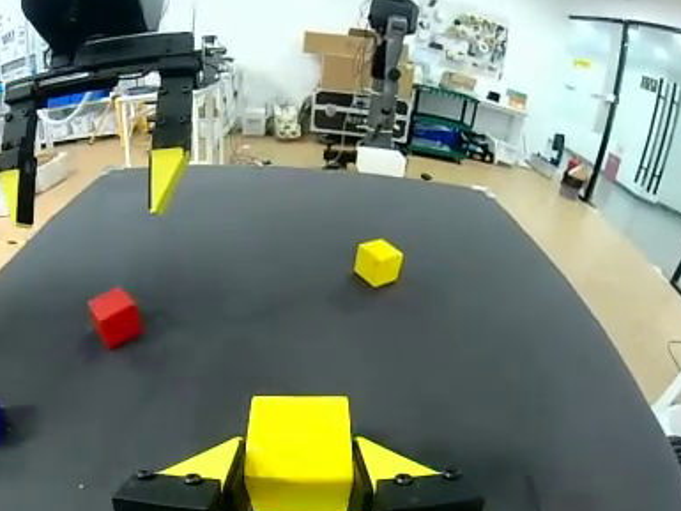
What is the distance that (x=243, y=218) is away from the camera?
1.406ft

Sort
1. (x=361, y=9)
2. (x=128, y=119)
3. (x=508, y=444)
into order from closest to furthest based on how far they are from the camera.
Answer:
(x=508, y=444) < (x=128, y=119) < (x=361, y=9)

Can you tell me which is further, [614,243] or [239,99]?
[239,99]

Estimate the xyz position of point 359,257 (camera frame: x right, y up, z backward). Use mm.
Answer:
(18, -1, -351)

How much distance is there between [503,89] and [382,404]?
479.0 cm

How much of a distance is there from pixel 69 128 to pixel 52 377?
470.3 centimetres

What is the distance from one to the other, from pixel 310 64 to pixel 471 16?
1.981 metres

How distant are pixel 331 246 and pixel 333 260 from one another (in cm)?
2.7

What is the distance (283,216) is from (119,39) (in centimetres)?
29.6

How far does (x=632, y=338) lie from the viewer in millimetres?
1605

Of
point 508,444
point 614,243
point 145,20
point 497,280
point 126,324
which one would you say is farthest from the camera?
point 614,243

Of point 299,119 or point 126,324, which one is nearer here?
point 126,324

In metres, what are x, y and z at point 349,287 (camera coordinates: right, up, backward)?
(0.008, -0.029, -0.337)

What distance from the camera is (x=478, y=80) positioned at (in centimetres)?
394.5

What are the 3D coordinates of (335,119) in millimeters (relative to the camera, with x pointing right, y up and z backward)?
(-35, 1323, -3455)

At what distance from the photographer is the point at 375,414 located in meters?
0.222

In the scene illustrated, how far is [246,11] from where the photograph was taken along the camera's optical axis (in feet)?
10.865

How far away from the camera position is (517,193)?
3.305m

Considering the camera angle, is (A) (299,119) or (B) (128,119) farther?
(A) (299,119)

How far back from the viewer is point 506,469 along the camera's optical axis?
0.191m

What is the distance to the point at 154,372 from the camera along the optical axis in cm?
22.4

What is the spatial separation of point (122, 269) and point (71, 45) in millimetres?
224

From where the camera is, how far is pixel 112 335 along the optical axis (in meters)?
0.232
